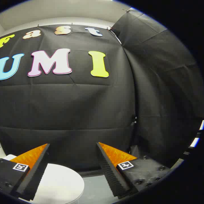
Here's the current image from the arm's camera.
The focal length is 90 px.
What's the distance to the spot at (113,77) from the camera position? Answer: 79.6 cm
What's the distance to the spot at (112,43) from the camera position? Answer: 87.3 cm
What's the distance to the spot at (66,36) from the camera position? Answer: 70.4 cm
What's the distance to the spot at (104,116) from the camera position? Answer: 70.8 cm
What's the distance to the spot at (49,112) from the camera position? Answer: 56.3 cm
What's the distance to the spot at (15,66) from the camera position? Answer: 48.7 cm
